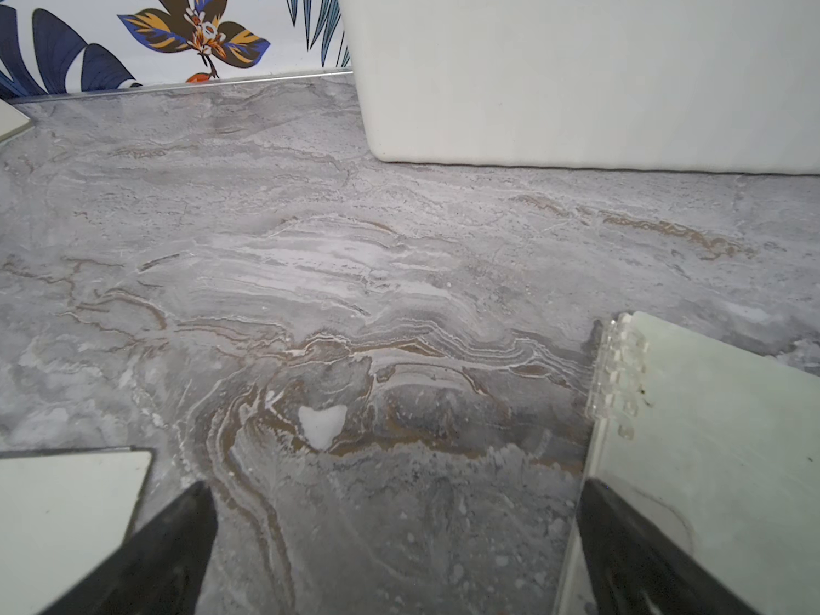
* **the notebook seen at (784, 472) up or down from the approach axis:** Down
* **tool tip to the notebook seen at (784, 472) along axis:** 3 cm
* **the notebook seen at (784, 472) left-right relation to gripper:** Right
